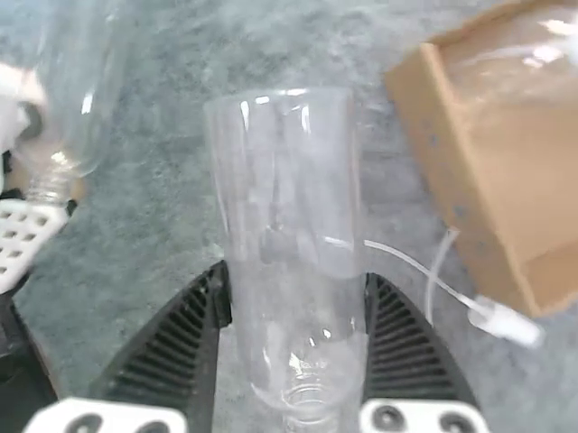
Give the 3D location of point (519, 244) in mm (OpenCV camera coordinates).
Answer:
(148, 18, 272)

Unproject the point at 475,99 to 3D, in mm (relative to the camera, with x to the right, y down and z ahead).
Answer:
(116, -77, 266)

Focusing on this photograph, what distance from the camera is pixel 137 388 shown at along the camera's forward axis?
84 millimetres

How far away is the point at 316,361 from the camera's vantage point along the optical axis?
13.2 centimetres

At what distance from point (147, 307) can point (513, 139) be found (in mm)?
255

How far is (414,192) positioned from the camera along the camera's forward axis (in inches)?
10.34

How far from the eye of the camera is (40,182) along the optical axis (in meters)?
0.22

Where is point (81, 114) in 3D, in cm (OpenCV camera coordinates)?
(-12.0, -5.8, 22.8)

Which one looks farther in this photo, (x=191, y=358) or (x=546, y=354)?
(x=546, y=354)

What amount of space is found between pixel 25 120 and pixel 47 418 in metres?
0.19

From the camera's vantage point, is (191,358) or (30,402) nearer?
(191,358)

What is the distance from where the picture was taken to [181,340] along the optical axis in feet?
0.33

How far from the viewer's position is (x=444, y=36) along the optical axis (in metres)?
0.23

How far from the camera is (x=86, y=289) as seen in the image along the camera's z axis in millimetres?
232

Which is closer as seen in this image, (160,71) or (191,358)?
(191,358)

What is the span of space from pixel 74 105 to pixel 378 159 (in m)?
0.18

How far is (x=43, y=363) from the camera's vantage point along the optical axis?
0.756 ft

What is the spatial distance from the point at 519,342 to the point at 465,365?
40 millimetres

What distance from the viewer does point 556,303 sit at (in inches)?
8.87

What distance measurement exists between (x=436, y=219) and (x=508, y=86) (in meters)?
0.10
